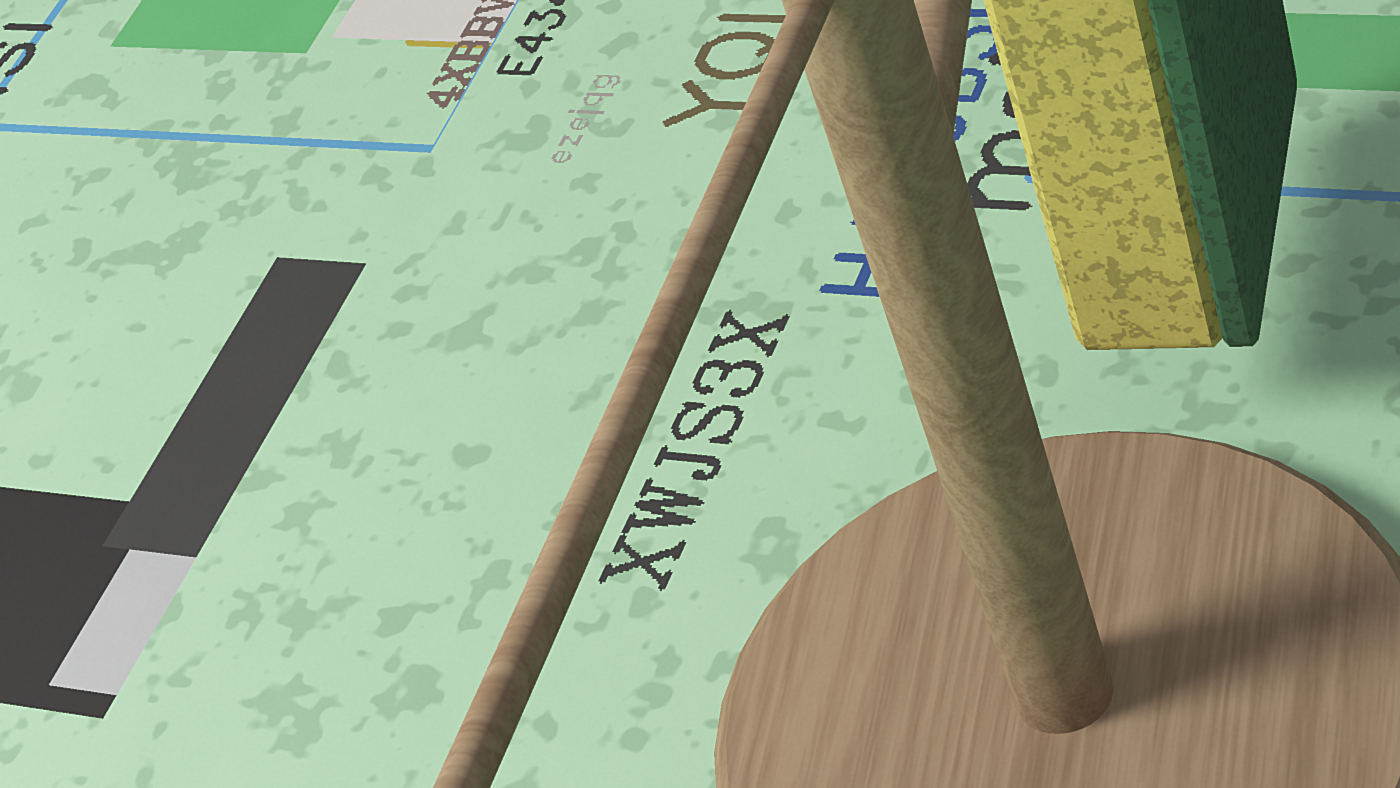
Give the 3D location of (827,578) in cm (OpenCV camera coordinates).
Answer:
(2.4, 3.4, 56.1)

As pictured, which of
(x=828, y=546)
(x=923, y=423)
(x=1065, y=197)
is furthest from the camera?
(x=828, y=546)

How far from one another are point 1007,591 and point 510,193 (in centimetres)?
22.5

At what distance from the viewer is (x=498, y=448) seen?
0.630 metres

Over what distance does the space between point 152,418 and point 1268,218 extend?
9.89 inches

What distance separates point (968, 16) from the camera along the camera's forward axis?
46.2cm

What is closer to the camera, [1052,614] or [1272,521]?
[1052,614]

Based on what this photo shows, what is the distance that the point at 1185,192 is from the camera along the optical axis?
20.68 inches

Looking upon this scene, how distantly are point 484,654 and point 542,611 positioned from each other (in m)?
0.286

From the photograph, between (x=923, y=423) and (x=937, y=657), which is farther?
(x=937, y=657)

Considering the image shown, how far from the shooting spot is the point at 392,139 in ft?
2.335

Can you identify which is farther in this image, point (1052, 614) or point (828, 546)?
point (828, 546)

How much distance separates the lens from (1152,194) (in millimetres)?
526

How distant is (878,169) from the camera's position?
431mm

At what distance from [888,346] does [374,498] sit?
0.111 meters

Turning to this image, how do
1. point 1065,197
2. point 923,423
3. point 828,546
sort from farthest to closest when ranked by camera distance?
1. point 828,546
2. point 1065,197
3. point 923,423

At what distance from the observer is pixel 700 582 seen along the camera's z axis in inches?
23.17

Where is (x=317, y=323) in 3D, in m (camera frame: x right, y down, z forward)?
(-0.085, -0.016, 0.673)

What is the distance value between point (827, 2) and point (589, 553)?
0.113 metres

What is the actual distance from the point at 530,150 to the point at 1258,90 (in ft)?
0.651

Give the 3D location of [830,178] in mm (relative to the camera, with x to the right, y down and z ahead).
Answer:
(28, -47, 659)

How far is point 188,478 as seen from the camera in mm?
650

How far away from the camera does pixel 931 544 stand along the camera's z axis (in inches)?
22.04
